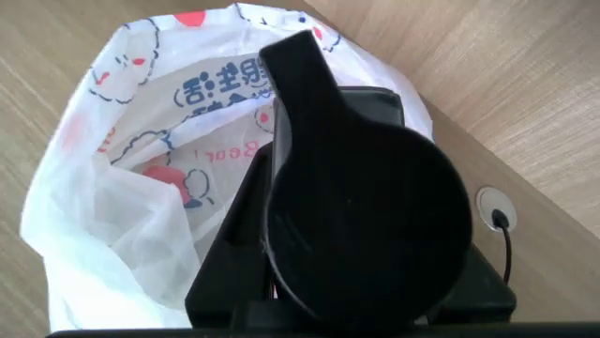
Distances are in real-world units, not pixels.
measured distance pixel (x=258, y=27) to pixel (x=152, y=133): 134 mm
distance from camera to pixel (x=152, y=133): 268 mm
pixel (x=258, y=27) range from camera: 278 mm
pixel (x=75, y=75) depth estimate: 299 mm
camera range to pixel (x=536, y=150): 373 mm
